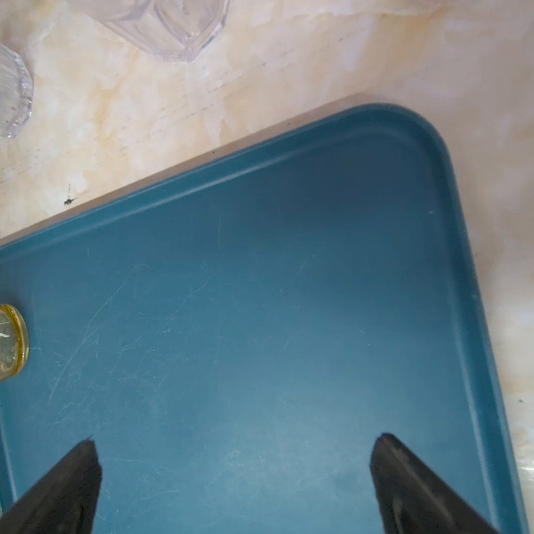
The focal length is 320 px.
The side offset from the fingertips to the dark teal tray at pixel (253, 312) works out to 0.8 centimetres to the right.
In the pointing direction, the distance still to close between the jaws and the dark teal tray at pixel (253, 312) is 9.9 centimetres.
